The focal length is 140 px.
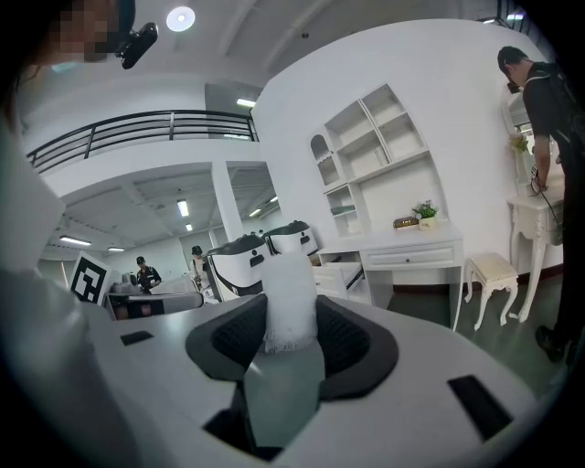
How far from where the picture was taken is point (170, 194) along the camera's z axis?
245.2 cm

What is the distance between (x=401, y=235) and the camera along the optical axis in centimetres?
80.3

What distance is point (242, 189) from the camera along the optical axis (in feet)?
12.822

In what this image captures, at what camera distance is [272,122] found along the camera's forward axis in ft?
6.590

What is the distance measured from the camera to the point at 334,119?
1.080 m

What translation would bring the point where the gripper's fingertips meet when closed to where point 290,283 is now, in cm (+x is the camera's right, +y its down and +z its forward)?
(0.4, -1.6, -1.3)

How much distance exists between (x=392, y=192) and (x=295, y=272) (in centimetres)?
138.3

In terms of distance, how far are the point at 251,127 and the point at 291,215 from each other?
2242 mm

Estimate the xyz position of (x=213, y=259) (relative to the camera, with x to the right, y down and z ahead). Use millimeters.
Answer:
(-725, 252, 1134)

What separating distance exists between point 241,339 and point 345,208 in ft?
4.279

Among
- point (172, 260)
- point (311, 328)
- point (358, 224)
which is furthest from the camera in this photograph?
point (172, 260)

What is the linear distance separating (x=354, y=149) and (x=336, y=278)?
1195mm

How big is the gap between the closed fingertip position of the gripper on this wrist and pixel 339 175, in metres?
1.285

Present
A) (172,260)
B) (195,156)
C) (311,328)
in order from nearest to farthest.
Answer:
(311,328)
(195,156)
(172,260)

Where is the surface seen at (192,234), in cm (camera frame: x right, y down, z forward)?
(-404.2, 13.2, 480.4)

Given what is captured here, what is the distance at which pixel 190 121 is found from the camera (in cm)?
183.8

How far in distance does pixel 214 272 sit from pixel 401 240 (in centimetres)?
149.0

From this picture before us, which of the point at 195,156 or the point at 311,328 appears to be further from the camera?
the point at 195,156

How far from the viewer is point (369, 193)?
124.7 cm

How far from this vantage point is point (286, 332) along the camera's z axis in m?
0.084

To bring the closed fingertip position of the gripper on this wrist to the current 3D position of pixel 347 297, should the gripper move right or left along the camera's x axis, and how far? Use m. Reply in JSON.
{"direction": "right", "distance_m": 0.317}

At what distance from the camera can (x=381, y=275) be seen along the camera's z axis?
1.071 m

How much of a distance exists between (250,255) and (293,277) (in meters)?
1.152

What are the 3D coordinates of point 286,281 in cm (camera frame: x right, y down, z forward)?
(-0.5, 3.6, 9.4)

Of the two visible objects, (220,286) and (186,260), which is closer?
(220,286)

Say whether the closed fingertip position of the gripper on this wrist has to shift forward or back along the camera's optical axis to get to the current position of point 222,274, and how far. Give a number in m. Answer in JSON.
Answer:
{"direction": "forward", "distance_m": 0.991}

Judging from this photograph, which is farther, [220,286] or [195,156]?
[195,156]
